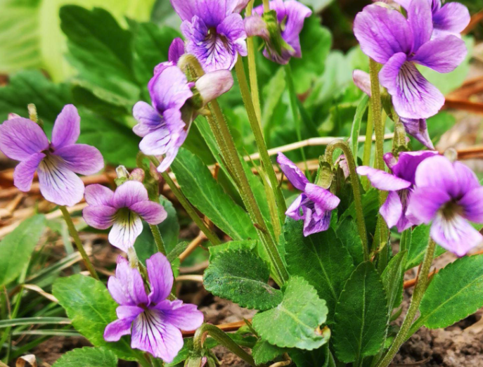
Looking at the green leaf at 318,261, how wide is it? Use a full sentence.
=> From the image, the width of the green leaf at 318,261 is estimated at 0.011 metres.
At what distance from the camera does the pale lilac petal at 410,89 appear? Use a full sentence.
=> The pale lilac petal at 410,89 appears at a camera distance of 0.148 metres.
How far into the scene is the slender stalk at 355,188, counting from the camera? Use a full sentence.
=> From where the picture was taken, the slender stalk at 355,188 is about 0.161 metres away.
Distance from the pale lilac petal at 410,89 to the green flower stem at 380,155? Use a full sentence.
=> From the green flower stem at 380,155 to the pale lilac petal at 410,89 it is 0.022 metres.
